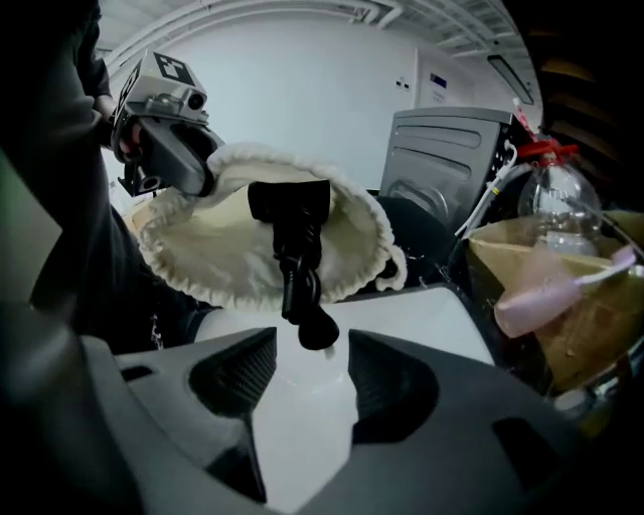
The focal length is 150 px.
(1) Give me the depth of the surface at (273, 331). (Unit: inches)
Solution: 3.6 inches.
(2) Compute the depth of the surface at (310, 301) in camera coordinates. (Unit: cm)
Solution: 8.3 centimetres.
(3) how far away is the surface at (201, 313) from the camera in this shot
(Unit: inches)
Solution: 4.9 inches.
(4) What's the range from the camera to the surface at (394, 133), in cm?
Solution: 50.8 centimetres.
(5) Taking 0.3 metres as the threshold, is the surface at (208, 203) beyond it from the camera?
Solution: No.
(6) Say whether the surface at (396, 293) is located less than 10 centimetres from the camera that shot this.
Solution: No.
